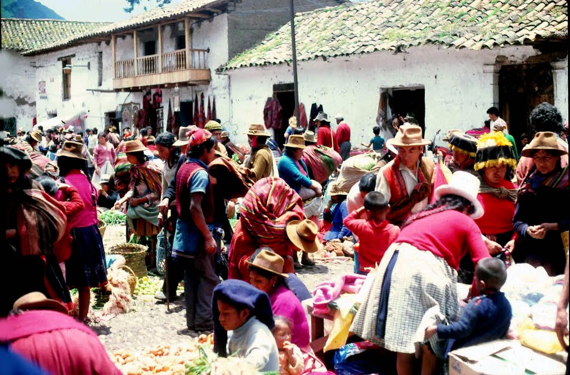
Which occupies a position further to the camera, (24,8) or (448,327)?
(448,327)

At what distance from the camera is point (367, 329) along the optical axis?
4.06m

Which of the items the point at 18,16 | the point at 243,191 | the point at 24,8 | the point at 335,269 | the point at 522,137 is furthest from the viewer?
the point at 522,137

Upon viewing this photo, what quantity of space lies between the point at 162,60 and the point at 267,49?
5.14 meters

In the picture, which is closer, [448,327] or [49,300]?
[49,300]

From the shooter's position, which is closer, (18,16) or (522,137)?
(18,16)

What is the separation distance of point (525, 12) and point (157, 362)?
12.1 meters

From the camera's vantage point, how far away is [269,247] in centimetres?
532

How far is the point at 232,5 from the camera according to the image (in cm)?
2216

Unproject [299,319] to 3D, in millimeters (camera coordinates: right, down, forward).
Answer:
(96, 894, 4273)

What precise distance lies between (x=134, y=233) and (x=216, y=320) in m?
4.90

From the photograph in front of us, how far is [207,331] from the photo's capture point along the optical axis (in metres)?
6.15

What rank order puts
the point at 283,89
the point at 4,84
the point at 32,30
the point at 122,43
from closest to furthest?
the point at 4,84, the point at 283,89, the point at 122,43, the point at 32,30

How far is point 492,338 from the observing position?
12.2ft

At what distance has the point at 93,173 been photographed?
1830 cm

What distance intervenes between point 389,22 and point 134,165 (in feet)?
37.3

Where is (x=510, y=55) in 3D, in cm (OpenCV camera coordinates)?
(480, -280, 1345)

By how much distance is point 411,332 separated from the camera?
390cm

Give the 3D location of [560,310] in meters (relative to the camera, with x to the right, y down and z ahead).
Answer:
(1.36, 0.60, 3.11)

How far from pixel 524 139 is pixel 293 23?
7.01m

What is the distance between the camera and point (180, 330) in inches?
247

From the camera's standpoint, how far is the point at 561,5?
528 inches

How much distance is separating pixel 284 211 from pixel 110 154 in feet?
41.5
